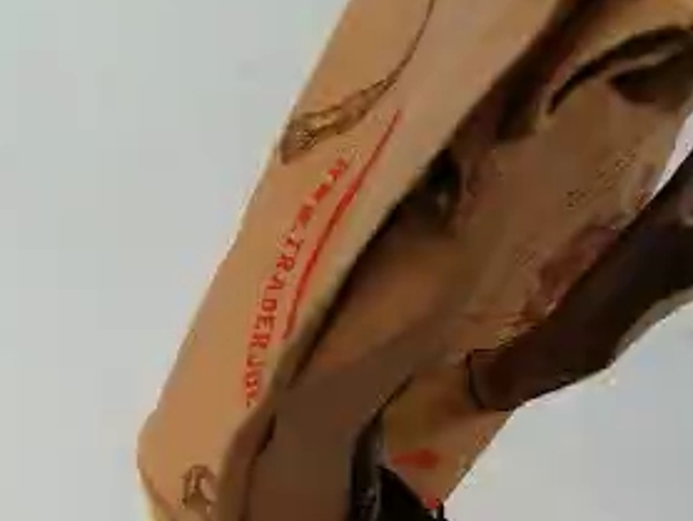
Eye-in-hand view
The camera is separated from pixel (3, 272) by 65.3 centimetres.
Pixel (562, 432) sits 54.7 centimetres from the camera.
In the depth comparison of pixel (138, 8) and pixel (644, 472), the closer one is pixel (644, 472).
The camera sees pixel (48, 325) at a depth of 64.5 centimetres.
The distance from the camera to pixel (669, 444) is 53.0 centimetres.
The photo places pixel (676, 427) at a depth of 52.9 centimetres.
